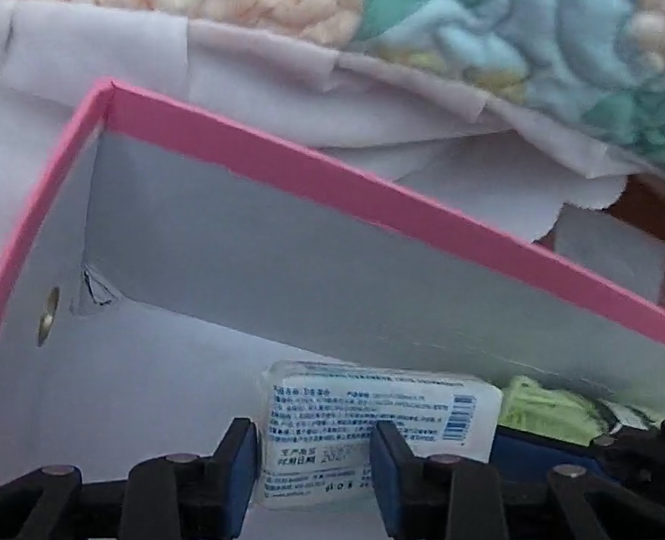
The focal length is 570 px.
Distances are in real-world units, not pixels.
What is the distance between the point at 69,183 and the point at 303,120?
0.301 ft

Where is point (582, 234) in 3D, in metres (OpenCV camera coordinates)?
(0.122, -0.018, 0.260)

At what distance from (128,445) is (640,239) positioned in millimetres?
234

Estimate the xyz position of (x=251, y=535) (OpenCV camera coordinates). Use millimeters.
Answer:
(-28, 94, 185)

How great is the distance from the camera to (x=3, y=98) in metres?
0.14

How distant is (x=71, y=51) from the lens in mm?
136

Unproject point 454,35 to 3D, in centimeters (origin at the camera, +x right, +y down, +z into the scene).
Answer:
(3.6, -6.9, 15.5)

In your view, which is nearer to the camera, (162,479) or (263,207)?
(162,479)

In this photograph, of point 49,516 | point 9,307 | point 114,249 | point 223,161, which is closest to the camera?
point 49,516

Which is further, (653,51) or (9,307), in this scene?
(653,51)

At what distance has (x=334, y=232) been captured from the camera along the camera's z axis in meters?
0.15

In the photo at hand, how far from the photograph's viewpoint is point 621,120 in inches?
6.43

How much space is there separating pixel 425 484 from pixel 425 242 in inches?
2.64

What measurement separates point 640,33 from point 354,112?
9.7cm

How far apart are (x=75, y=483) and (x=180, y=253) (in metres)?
0.10

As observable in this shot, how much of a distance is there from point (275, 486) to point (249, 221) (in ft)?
0.23

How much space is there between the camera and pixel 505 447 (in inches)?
7.15

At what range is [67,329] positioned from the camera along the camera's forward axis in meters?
0.18

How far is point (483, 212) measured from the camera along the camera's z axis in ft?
0.76

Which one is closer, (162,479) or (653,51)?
(162,479)

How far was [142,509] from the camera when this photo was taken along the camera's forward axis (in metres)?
0.08

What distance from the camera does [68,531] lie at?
7.6cm

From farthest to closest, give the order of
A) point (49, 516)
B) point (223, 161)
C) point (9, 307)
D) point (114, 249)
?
point (114, 249) → point (223, 161) → point (9, 307) → point (49, 516)
